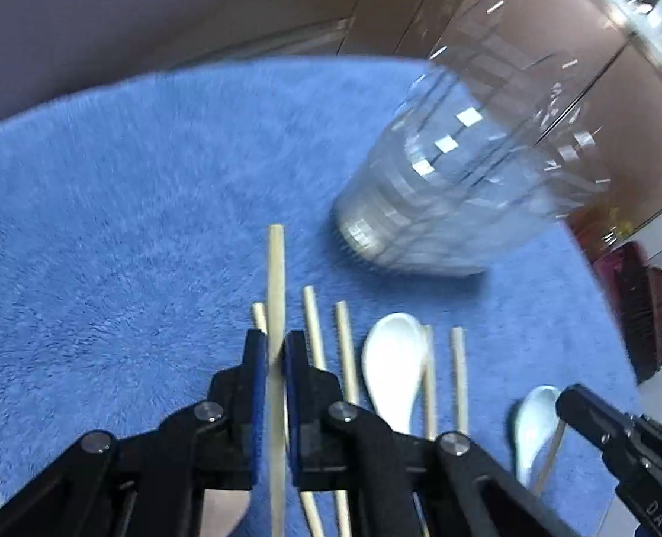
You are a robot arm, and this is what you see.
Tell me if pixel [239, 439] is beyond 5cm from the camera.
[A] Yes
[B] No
[A]
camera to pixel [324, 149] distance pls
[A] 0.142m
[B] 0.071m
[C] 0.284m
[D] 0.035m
[C]
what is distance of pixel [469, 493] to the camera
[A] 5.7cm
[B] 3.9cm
[A]
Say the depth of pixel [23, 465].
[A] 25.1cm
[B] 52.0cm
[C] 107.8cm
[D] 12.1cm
[D]
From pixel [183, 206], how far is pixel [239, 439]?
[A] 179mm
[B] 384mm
[A]
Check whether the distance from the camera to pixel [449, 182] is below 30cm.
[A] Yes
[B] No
[A]
